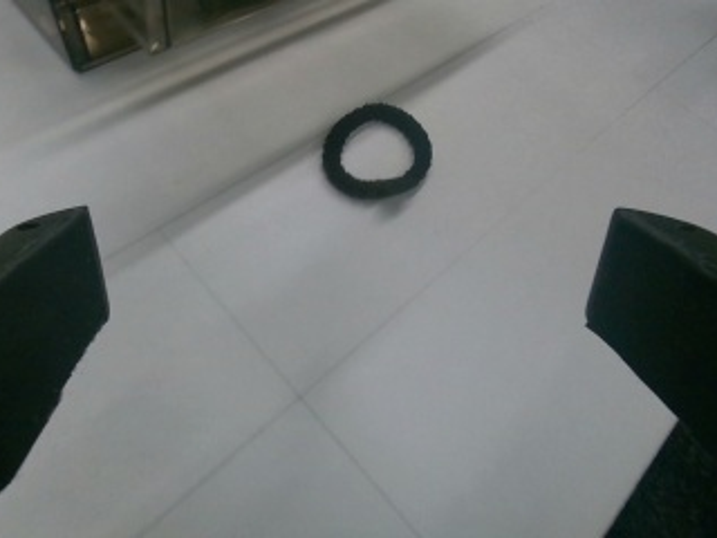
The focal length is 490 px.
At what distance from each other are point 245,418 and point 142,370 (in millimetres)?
41

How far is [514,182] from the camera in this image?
0.257 metres

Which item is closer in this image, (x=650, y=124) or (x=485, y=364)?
(x=485, y=364)

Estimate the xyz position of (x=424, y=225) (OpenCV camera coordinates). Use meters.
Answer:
(0.030, -0.020, 0.230)

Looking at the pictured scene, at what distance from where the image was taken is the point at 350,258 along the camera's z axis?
0.213 metres

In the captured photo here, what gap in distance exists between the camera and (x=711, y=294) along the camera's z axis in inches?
2.75

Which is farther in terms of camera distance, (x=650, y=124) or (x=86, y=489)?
(x=650, y=124)

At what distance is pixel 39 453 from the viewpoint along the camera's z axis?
0.149 m

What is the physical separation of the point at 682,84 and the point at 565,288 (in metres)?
0.200

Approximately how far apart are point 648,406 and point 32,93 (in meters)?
0.310

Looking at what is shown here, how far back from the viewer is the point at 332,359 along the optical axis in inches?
7.44

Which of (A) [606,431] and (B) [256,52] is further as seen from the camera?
(B) [256,52]

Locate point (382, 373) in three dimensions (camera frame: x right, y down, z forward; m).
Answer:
(0.009, 0.041, 0.191)

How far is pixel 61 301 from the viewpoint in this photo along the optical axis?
0.239 feet

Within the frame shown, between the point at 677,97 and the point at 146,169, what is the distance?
32.4cm

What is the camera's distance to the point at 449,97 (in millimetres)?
279

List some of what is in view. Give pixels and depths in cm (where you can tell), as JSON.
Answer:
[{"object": "ring", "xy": [377, 149]}, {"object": "box", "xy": [110, 23], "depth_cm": 22.7}]

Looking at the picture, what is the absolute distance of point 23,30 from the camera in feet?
0.775
